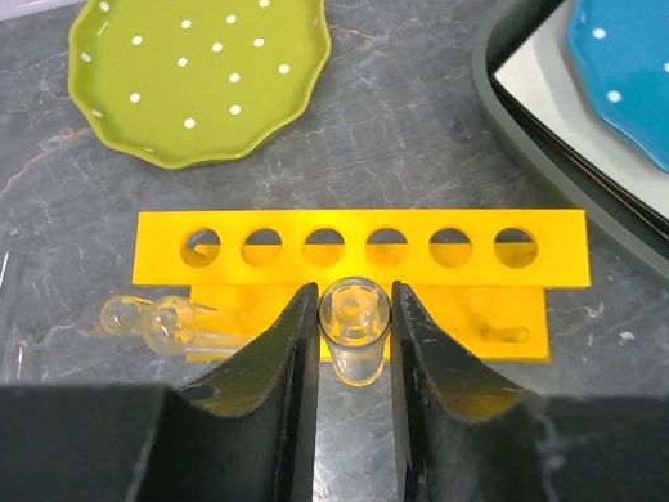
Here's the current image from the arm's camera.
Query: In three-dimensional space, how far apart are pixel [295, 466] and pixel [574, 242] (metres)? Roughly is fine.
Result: 0.20 metres
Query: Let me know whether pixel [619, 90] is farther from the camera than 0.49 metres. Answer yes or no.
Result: No
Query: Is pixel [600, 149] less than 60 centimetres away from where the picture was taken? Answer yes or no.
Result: Yes
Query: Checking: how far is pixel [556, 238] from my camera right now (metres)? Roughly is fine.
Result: 0.24 metres
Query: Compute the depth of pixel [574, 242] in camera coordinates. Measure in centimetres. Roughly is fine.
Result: 24 centimetres
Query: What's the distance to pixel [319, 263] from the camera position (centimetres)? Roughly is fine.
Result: 26 centimetres
